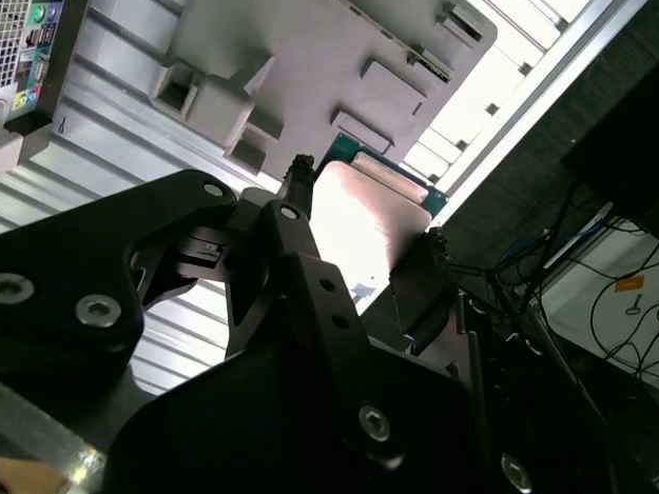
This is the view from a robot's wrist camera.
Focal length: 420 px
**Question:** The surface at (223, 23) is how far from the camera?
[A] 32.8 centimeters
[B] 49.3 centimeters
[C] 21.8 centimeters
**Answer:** A

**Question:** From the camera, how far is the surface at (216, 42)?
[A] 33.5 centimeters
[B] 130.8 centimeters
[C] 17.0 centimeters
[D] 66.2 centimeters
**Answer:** A

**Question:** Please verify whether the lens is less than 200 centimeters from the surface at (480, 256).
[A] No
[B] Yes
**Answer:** B

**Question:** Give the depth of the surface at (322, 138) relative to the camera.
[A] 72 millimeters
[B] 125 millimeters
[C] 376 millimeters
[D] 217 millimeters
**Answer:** C

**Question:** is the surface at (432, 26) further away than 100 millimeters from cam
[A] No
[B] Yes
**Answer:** B

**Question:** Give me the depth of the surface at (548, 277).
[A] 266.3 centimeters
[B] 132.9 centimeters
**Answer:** B

